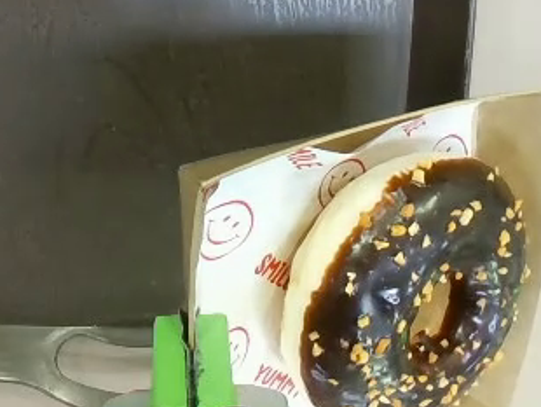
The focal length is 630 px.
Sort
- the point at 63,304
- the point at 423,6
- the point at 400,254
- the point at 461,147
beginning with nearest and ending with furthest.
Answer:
the point at 400,254
the point at 461,147
the point at 423,6
the point at 63,304

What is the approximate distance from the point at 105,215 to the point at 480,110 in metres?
0.175

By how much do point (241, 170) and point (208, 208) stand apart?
11 mm

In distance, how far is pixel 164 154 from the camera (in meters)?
0.275

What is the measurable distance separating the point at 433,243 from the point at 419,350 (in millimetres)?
34

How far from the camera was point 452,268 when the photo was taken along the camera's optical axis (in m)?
0.176

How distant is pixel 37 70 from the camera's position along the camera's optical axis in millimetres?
253

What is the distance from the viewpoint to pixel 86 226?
0.285m

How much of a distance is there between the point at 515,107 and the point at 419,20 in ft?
0.319

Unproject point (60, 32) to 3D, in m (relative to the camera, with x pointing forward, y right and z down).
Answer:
(0.248, -0.088, -0.071)

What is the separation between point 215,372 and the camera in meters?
0.122

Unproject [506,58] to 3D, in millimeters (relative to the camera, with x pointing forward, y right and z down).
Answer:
(282, 114, -67)

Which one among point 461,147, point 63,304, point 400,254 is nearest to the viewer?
point 400,254

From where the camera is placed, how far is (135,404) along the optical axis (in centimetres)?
11.4

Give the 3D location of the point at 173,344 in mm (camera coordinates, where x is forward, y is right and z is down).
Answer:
(131, -20, 30)

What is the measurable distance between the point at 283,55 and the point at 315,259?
13.2cm

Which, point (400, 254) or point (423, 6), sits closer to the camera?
point (400, 254)

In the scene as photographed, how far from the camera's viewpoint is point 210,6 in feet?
0.826

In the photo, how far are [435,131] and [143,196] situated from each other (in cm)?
15.1

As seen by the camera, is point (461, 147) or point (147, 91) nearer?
point (461, 147)

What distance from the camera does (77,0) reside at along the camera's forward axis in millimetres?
244

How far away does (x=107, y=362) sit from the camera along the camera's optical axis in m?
0.313
